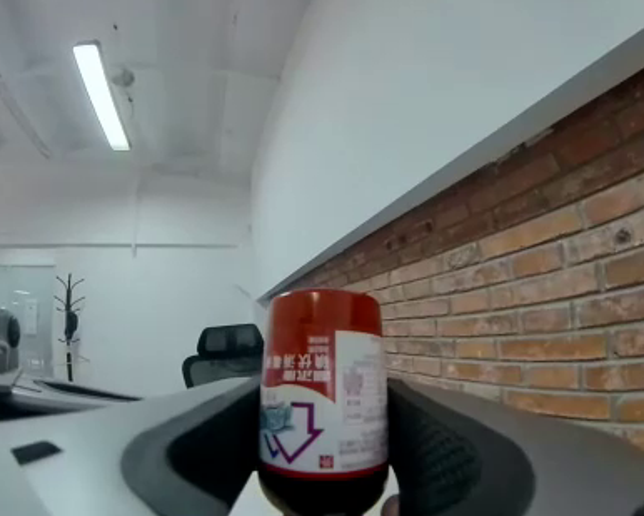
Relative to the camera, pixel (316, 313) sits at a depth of 86 mm.
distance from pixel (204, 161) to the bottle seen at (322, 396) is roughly 3517 mm
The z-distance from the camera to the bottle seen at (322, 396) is 75 mm.
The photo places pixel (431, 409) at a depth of 66 mm.
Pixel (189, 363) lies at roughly 1188 mm from the camera.
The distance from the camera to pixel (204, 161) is 2975 mm.
